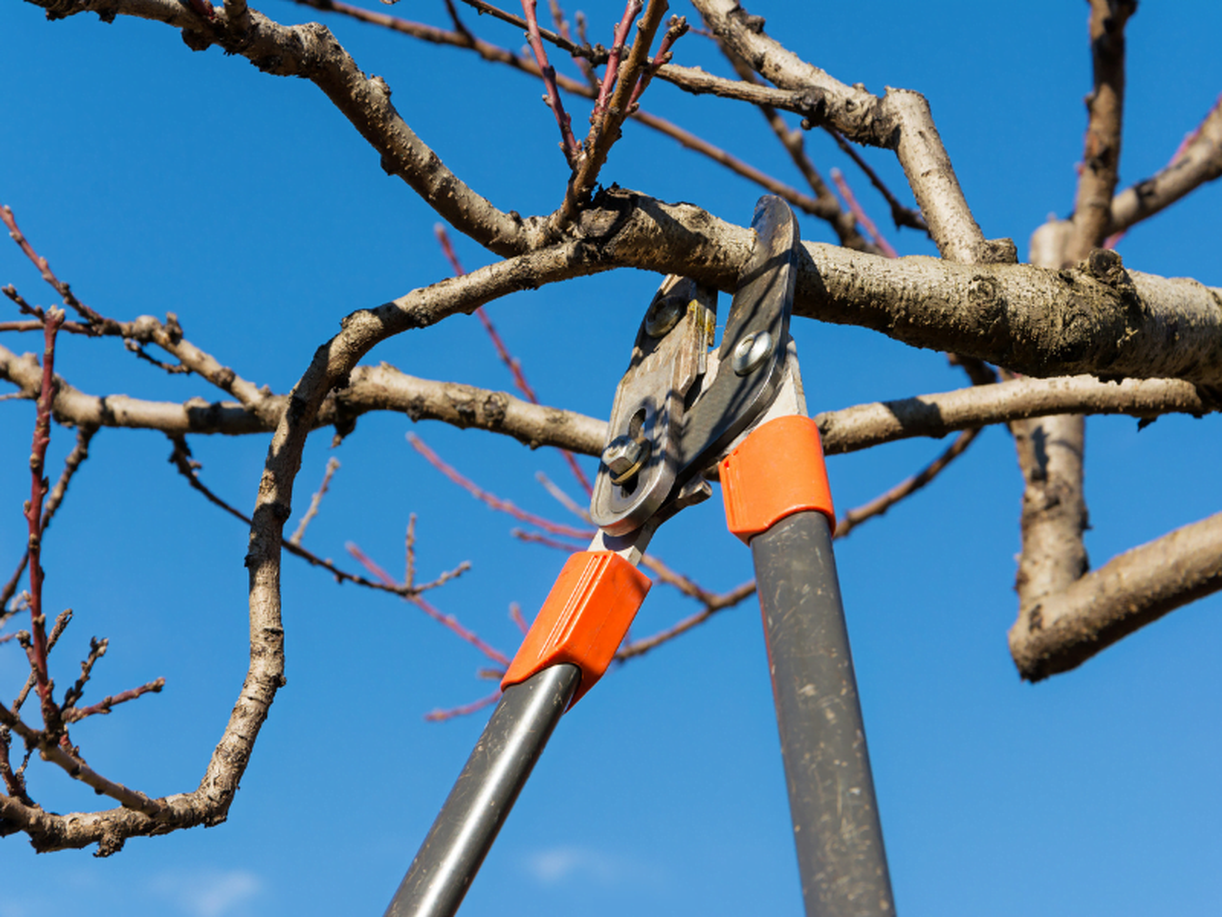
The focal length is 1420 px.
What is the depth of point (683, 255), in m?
0.628
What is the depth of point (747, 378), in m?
0.586
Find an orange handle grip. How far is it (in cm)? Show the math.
Position in the image: (582, 619)
Edge pixels: (503, 690), (628, 563)
Apparent span = √((628 − 503)² + (690 − 563)²) = 178 px
Actual span ≈ 7.1 cm
Depth = focal length × actual span ÷ apparent span = 1420 × 7.1 ÷ 178 = 56.6 cm
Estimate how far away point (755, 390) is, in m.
0.574
